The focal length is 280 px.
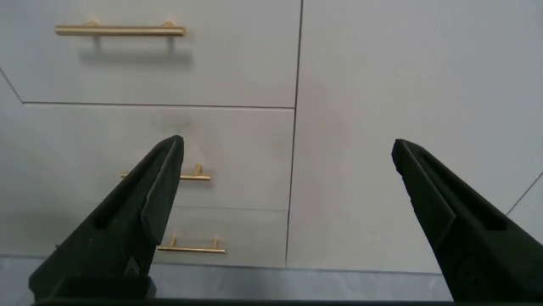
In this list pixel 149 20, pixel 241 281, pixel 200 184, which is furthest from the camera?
pixel 241 281

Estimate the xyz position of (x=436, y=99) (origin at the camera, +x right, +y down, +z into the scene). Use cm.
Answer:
(21.8, -7.2, 36.0)

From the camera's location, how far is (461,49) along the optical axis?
12.38 inches

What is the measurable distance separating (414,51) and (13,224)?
0.84 metres

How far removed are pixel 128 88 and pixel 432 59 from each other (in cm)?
38.0

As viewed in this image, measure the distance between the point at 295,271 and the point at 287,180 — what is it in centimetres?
38.9

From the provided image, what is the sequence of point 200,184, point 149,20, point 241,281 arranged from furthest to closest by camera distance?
point 241,281, point 200,184, point 149,20

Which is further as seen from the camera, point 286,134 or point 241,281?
point 241,281

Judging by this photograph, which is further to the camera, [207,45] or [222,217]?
[222,217]

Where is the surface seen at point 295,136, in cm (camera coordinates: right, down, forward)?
(3.8, -2.6, 40.7)

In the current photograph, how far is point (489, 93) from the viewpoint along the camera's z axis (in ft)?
1.16

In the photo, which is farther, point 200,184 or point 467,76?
point 200,184

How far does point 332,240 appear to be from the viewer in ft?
1.93

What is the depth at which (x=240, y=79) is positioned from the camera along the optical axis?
0.35 m

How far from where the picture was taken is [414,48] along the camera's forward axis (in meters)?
0.32

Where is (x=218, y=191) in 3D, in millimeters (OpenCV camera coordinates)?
(-90, 66, 492)

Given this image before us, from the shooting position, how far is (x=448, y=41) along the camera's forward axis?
308 millimetres

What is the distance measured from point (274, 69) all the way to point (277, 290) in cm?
58.3

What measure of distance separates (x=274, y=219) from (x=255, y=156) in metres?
0.17

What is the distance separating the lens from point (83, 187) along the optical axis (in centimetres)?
50.4

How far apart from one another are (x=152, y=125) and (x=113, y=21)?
141 mm

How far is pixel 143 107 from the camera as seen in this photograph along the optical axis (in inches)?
15.10

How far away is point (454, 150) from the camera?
41.9 centimetres
